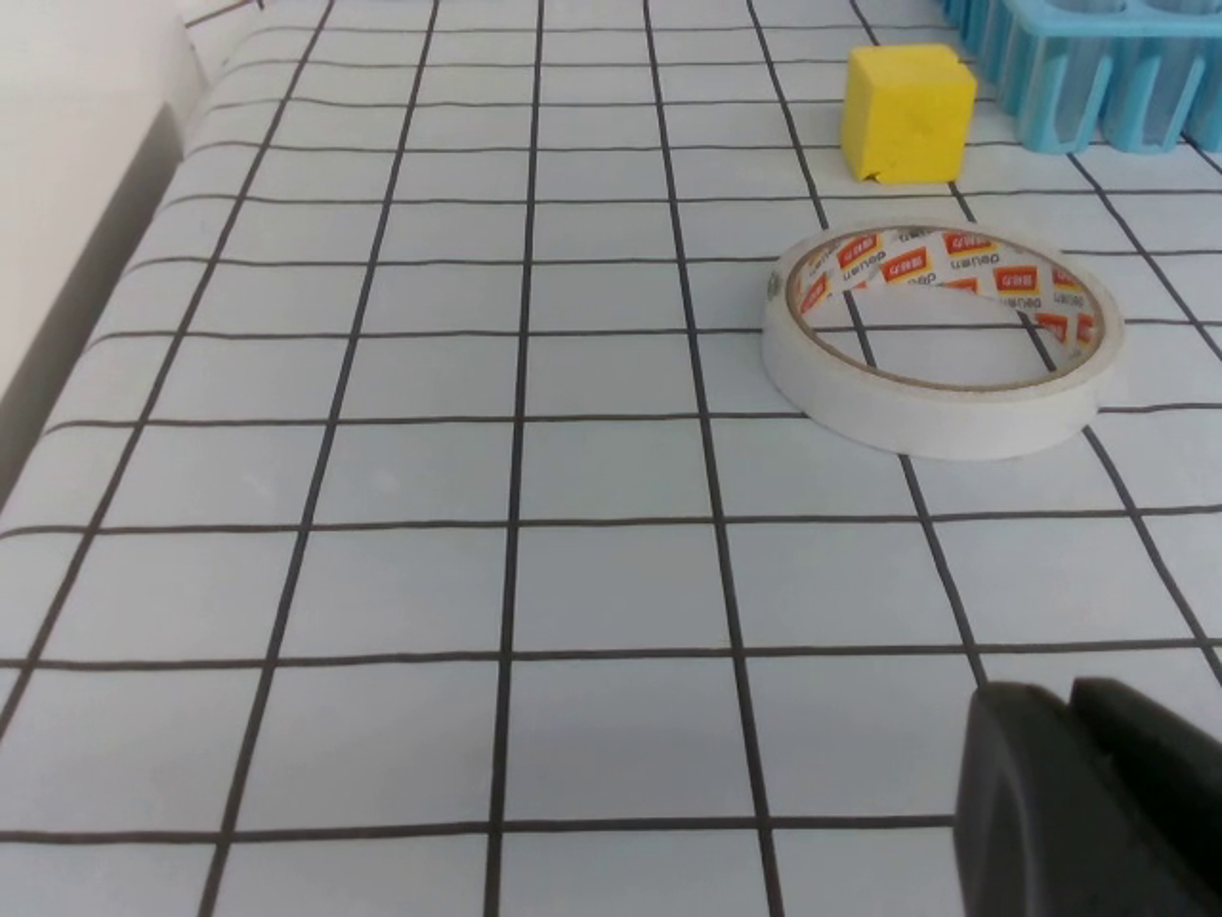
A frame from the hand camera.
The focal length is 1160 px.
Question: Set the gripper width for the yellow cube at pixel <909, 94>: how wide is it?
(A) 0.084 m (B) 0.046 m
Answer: B

